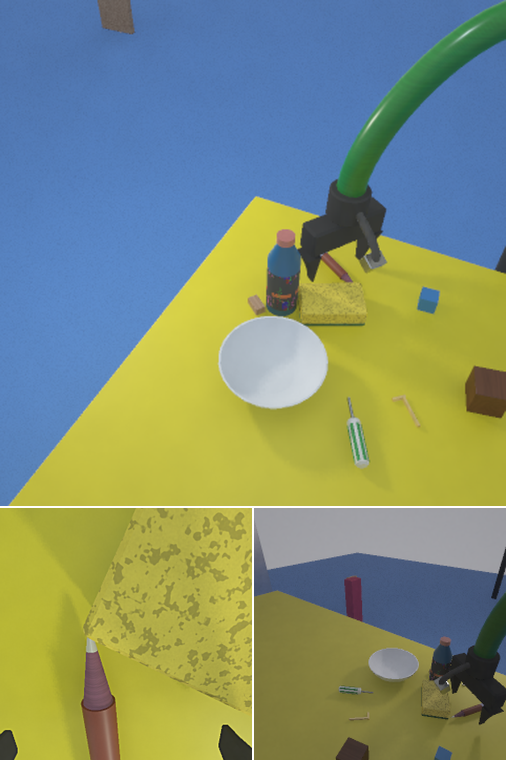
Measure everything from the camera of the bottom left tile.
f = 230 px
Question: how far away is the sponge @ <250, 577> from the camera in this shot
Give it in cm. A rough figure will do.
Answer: Roughly 7 cm.

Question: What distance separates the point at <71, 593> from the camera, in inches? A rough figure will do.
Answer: Roughly 4 in.

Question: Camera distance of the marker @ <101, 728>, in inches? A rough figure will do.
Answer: Roughly 4 in.

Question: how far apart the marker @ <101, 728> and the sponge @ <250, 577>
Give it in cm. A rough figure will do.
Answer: Roughly 9 cm.

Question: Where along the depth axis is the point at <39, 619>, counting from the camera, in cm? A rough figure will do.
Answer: Roughly 11 cm.

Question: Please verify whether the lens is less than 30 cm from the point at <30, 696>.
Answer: Yes.

